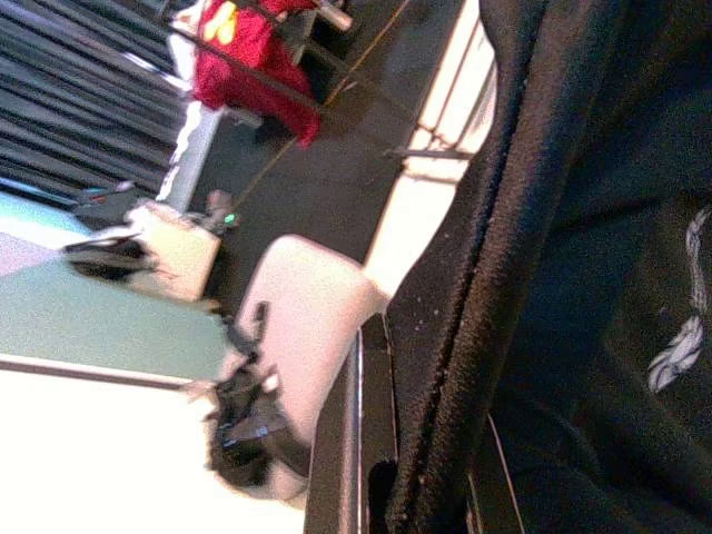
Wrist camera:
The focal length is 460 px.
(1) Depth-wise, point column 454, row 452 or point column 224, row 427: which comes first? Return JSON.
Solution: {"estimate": "point column 454, row 452"}
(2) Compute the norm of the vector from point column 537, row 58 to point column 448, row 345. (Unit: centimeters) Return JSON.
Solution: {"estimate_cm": 4.5}
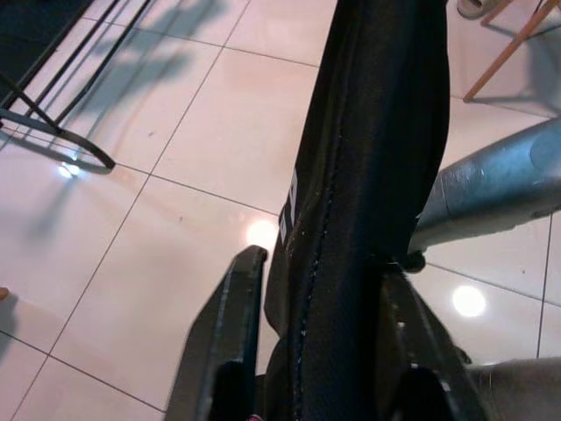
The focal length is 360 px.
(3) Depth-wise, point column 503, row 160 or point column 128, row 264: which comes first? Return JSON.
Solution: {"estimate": "point column 503, row 160"}
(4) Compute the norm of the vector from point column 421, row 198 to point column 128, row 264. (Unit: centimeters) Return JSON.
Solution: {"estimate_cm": 93.8}
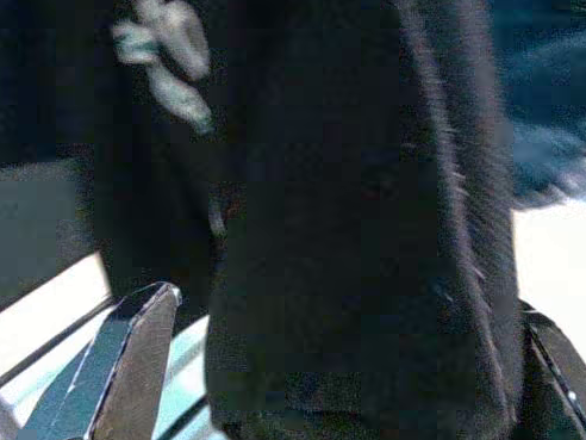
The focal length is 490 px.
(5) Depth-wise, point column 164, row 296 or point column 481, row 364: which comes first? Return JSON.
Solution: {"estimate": "point column 481, row 364"}
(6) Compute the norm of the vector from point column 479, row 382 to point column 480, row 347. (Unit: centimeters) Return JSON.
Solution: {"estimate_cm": 0.6}
